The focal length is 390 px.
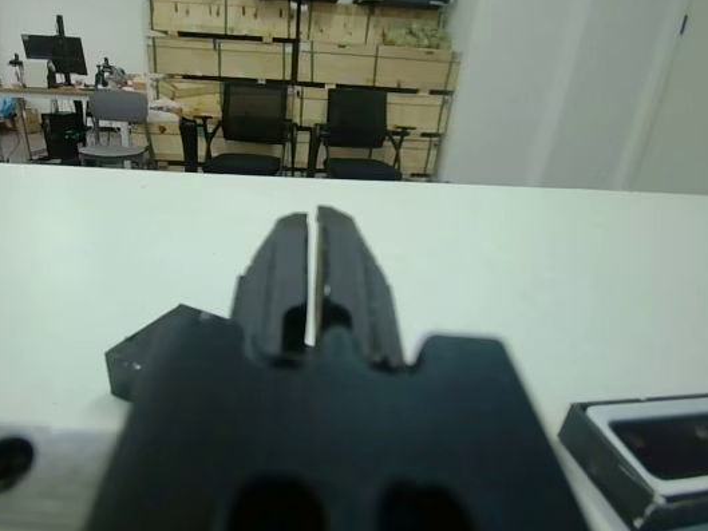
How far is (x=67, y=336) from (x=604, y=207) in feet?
2.331

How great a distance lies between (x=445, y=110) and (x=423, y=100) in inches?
6.43

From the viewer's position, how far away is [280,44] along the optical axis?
2715mm

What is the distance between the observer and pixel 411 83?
275.3cm

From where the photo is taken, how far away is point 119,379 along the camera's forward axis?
17.7 cm

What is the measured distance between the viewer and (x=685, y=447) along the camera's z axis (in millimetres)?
178

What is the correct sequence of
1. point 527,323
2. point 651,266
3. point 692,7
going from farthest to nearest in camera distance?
1. point 692,7
2. point 651,266
3. point 527,323

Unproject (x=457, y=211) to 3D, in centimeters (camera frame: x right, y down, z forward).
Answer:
(14.2, -7.5, 56.7)

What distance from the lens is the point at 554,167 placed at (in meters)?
2.649

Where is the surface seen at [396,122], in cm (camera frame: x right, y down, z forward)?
(30.0, -101.5, 281.4)

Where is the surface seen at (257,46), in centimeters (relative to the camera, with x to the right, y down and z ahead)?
(-68.3, -156.7, 271.5)

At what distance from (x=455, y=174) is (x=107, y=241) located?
2646 millimetres

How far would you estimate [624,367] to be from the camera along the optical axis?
0.263 metres

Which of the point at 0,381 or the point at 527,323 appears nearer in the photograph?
the point at 0,381

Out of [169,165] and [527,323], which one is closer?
[527,323]

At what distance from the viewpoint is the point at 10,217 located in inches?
15.46

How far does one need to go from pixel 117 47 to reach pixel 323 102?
1954 millimetres

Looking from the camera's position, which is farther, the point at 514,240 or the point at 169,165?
the point at 169,165

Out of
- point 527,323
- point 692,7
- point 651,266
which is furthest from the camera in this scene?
point 692,7

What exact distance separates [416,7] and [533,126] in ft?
3.765

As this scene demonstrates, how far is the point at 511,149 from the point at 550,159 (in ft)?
0.790

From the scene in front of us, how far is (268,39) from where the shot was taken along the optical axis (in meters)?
2.707

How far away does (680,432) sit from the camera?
0.185 m
